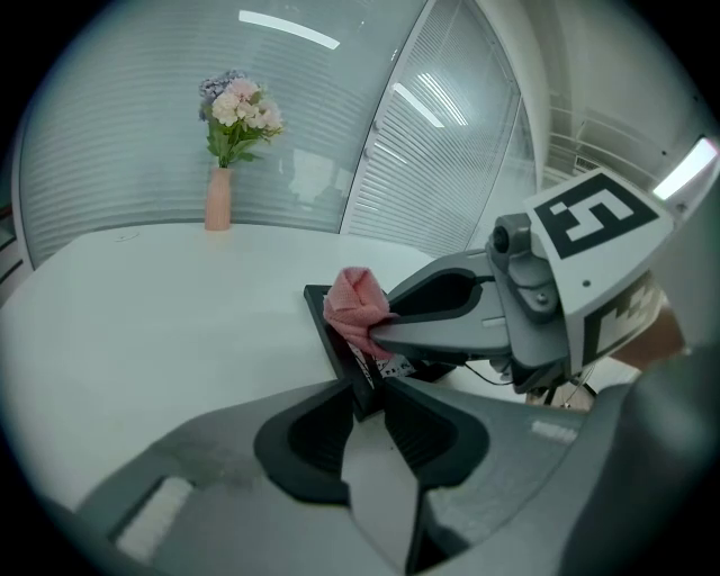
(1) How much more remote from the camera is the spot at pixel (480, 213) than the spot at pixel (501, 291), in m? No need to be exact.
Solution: 0.94
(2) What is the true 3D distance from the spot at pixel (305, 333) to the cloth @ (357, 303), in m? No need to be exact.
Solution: 0.07
